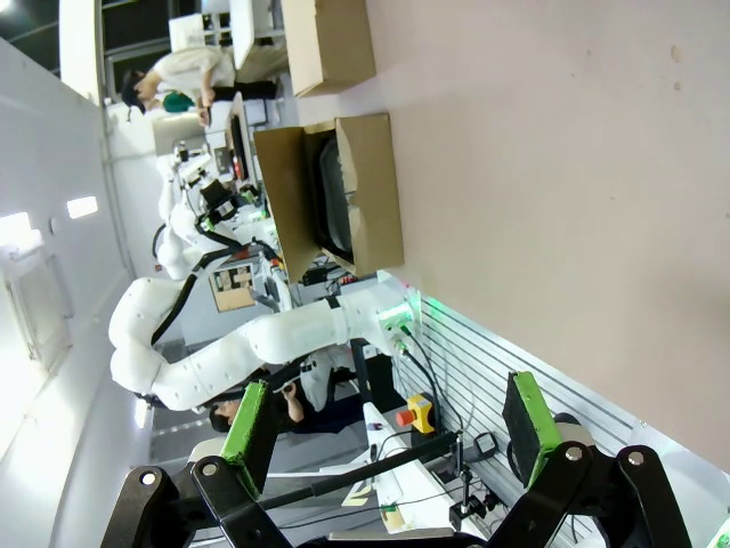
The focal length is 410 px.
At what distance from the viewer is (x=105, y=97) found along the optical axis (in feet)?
15.902

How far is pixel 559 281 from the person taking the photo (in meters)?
0.362

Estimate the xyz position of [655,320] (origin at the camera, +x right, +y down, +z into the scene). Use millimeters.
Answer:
(224, 29, 266)

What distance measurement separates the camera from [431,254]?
1.911 feet

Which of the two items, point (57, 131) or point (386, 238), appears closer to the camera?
point (386, 238)

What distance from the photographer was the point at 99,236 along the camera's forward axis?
423.7 cm

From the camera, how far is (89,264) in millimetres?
3676

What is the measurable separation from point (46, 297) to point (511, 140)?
334.4cm

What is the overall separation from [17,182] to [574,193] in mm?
3470

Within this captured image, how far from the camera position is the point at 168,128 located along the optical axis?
531.7cm

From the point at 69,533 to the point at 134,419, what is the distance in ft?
6.748

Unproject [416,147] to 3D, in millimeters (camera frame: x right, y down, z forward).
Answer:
(70, -183, 540)

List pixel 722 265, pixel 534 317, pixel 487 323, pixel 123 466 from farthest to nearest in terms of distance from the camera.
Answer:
pixel 123 466 > pixel 487 323 > pixel 534 317 > pixel 722 265

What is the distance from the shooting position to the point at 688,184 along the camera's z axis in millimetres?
214

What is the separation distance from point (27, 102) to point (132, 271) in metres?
3.334

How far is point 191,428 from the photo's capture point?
3.778 meters

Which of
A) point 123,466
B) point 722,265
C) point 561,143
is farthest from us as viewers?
point 123,466

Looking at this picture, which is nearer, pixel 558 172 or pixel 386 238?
pixel 558 172

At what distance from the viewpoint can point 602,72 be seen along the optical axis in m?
0.250

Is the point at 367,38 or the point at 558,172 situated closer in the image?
the point at 558,172

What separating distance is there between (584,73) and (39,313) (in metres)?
3.285

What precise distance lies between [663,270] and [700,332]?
0.055m

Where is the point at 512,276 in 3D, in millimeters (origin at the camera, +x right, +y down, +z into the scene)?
(158, -7, 428)
